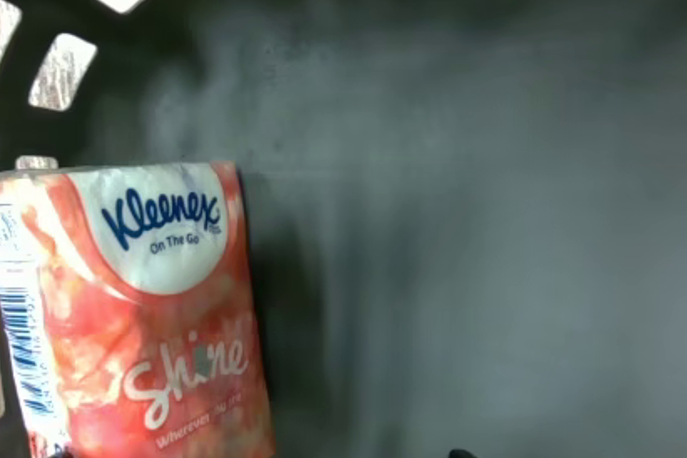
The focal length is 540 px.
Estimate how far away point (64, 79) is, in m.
0.114
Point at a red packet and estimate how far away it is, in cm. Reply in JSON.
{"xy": [116, 243], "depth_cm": 9.8}
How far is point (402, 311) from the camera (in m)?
0.133
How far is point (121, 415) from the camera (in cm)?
10.0
